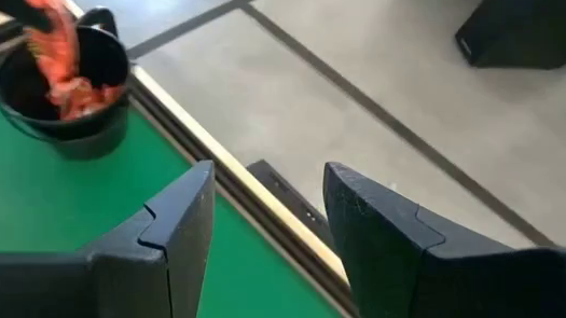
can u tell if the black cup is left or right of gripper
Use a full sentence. Compared with the jaws, the black cup is off to the left.
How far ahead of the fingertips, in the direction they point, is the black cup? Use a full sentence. The black cup lies ahead of the gripper tips, along the gripper axis, by 27.4 centimeters.
